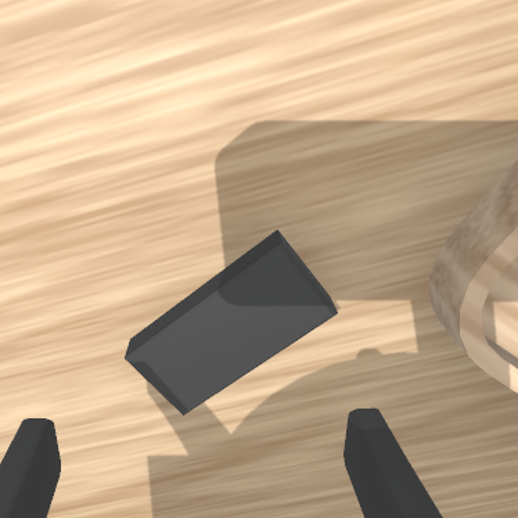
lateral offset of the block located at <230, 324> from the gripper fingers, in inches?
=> Right 0.3 in
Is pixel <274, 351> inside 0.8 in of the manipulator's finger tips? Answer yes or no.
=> No
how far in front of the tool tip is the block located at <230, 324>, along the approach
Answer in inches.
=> 1.7 in
